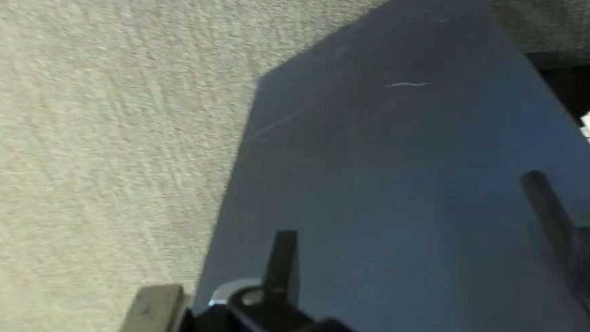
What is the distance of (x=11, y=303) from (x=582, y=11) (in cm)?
139.3

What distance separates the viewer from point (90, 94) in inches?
37.32

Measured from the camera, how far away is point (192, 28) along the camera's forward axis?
0.863 meters

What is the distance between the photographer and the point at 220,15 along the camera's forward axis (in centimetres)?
84.5

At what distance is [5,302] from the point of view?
1287mm

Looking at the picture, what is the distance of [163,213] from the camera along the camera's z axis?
108.6 cm

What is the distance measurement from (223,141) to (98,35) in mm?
271

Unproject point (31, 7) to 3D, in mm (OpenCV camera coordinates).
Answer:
(-420, -252, 869)

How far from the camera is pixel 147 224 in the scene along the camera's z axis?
1106mm

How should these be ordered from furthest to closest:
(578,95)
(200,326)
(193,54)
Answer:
(193,54) → (578,95) → (200,326)

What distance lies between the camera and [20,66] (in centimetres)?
93.0

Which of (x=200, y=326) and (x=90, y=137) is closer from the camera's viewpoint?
(x=200, y=326)

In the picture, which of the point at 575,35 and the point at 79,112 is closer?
the point at 575,35

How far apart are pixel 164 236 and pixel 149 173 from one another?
16.7 centimetres

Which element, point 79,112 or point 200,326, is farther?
point 79,112

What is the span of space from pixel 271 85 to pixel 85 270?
726 mm

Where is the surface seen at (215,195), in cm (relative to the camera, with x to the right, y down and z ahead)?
(-16.3, 6.2, 104.8)

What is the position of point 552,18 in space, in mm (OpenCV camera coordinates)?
(413, -237, 780)

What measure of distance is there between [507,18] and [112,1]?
2.080 ft

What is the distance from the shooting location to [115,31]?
2.883 ft

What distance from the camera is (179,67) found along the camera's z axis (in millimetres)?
902

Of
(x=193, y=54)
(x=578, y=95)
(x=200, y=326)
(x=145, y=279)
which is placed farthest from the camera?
(x=145, y=279)

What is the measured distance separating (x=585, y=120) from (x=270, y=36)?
1.660ft
